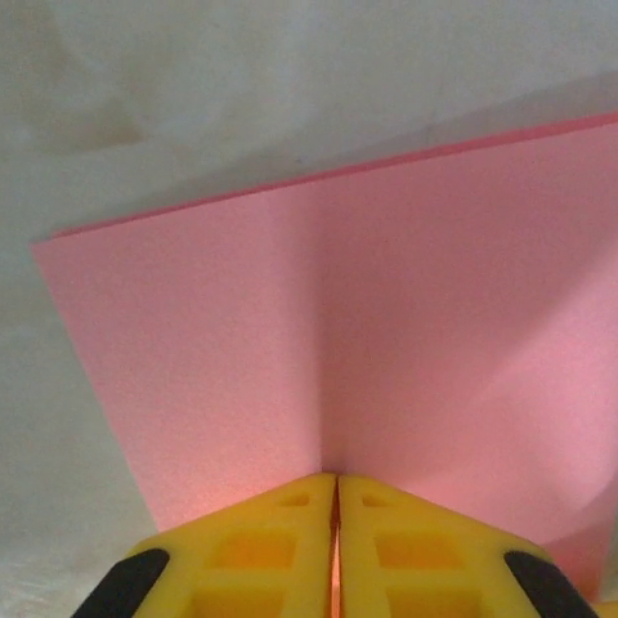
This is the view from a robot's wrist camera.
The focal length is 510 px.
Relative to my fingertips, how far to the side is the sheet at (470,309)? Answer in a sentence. Relative to the jaws, the side-to-side position of the sheet at (470,309) is 22 mm right.
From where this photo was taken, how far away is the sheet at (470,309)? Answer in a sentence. In camera coordinates, the sheet at (470,309) has a depth of 83 mm.
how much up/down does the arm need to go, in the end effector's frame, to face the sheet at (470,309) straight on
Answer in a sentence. To line the gripper up with the sheet at (470,309) in its own frame, it must move 36 mm up.
